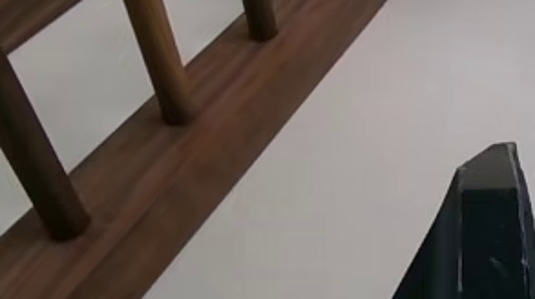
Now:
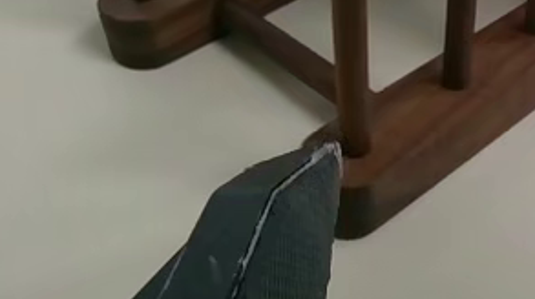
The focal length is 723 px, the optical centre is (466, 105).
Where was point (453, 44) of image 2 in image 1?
[40, 194]
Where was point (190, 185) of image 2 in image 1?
out of view
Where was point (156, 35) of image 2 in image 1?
out of view
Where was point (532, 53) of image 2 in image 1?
[177, 151]
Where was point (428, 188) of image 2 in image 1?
out of view
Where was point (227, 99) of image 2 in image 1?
out of view
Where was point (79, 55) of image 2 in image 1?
out of view
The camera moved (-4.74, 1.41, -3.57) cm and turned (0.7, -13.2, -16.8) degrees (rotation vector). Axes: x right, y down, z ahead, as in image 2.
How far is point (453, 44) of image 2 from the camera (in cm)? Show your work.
Match in image 1: (40, 194)
Lens distortion: too large to triangulate
Estimated depth ≈ 18.8 cm
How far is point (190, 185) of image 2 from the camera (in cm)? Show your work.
Match in image 1: out of view, so can't triangulate
Estimated depth ≈ 18.3 cm
